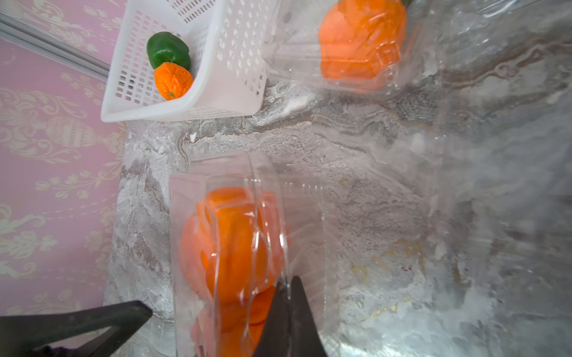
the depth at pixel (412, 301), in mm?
Looks like 147 millimeters.
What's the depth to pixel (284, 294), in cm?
I'd say 8.2 centimeters.
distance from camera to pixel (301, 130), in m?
0.229 meters from the camera.
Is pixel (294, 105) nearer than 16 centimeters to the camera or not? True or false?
False
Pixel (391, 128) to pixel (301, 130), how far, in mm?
Around 92 millimeters.
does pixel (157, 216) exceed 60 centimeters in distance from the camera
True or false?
False
